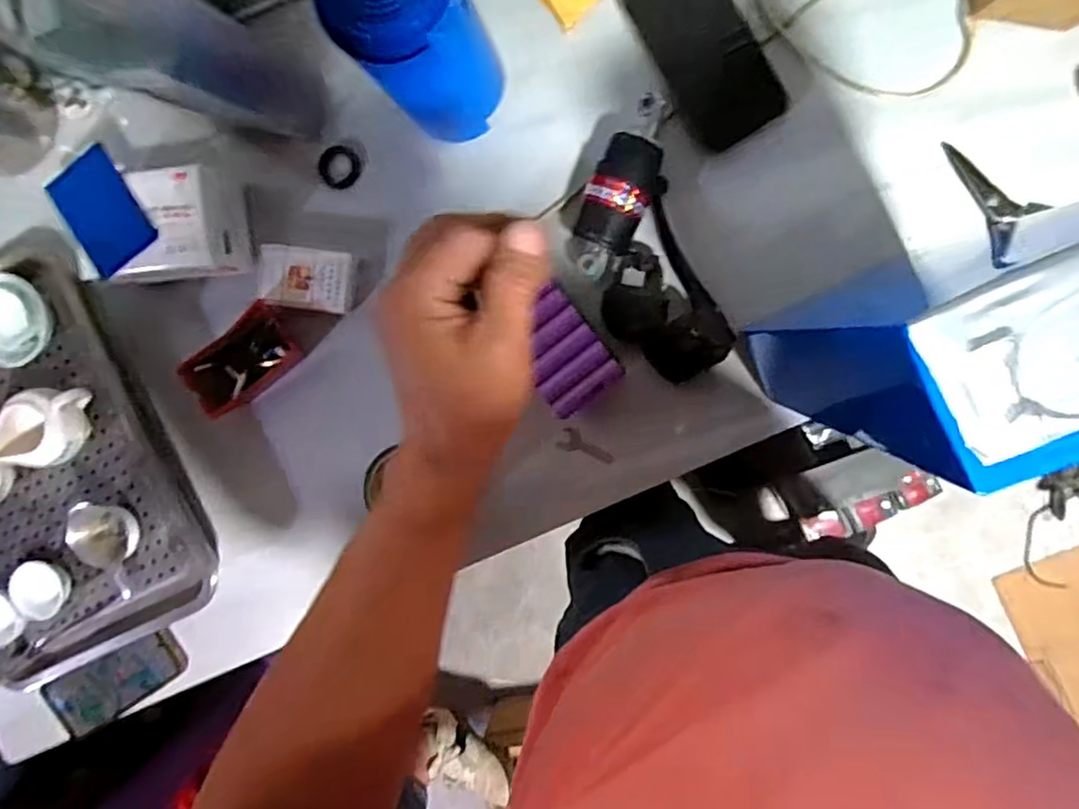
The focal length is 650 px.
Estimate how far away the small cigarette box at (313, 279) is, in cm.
60.9
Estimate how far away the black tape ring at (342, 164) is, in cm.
61.9
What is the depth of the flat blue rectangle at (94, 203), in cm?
57.1
